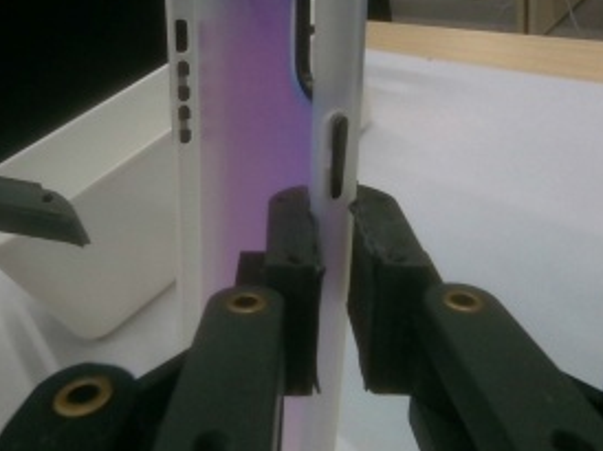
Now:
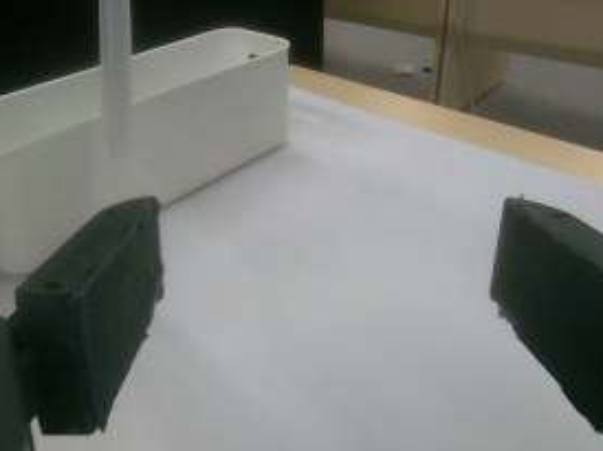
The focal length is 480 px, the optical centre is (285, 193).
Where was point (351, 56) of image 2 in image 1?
out of view
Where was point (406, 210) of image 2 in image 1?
[543, 194]
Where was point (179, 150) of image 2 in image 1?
hidden
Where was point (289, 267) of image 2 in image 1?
hidden
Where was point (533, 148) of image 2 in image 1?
out of view
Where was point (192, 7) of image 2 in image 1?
out of view
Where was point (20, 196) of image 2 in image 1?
[75, 260]
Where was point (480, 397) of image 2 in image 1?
out of view
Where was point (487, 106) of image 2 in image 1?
[590, 12]
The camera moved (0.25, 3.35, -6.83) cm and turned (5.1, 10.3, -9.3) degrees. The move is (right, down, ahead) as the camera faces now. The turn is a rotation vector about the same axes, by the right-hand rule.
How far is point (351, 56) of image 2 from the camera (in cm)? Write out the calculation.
Match in image 1: out of view, so can't triangulate
Estimated depth ~ 250.0 cm
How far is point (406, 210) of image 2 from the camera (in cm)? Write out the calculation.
Match in image 1: (543, 194)
Lens distortion: small
With the camera's turn undone = (543, 194) rotated by (-5.1, -10.3, 9.3) degrees = (436, 267)
Disparity in y = 267 - 210 = 57 px
Pixels from centre = 267 - 193 = 74 px
Depth = (focal length * move down - pixels from centre * move ahead) / disparity = (480 * 3.35 - 74 * (-6.83)) / 57 = (1608 - (-505.42)) / 57 = 2113.42 / 57 = 37.1 cm
